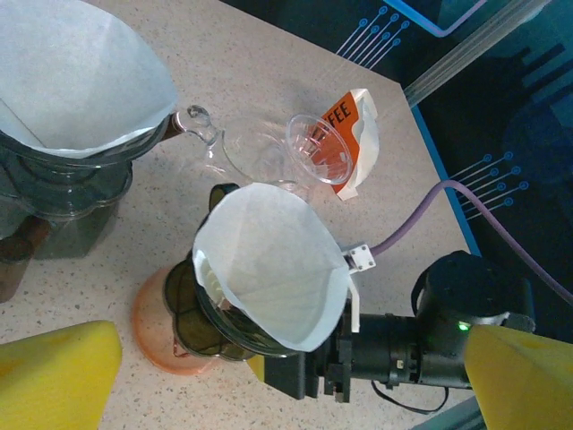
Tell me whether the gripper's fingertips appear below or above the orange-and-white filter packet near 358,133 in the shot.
In the shot, the gripper's fingertips are below the orange-and-white filter packet near 358,133.
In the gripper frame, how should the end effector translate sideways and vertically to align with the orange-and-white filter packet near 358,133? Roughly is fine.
You'd move 9 cm to the right and 5 cm down.
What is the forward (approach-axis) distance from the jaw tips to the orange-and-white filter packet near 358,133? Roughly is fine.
That'd be 43 cm.
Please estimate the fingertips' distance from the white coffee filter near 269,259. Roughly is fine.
My estimate: 13 cm.
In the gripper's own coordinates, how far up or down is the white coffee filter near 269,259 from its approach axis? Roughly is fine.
For the arm to point straight at the white coffee filter near 269,259, its up/down shift in gripper coordinates is 5 cm down.
